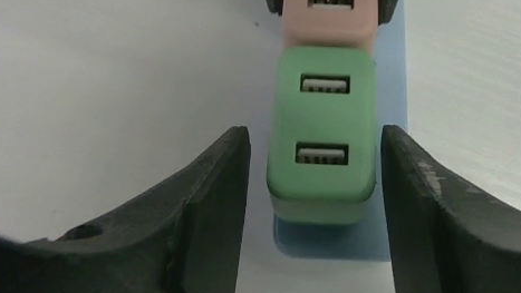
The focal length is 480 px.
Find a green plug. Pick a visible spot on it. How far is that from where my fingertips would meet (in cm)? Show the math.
Where the fingertips would meet: at (316, 136), depth ≈ 14.9 cm
Green plug: at (322, 136), depth ≈ 11.4 cm
Forward = object depth - fingertip depth = 11.4 - 14.9 = -3.5 cm
Right of the fingertips ≈ 0.2 cm
Down from the fingertips ≈ -0.4 cm
Distance = √(forward² + right² + down²) = √((-3.5)² + 0.2² + (-0.4)²) = 3.5 cm
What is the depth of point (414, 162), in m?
0.110
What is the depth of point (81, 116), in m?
0.195
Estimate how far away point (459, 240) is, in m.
0.068
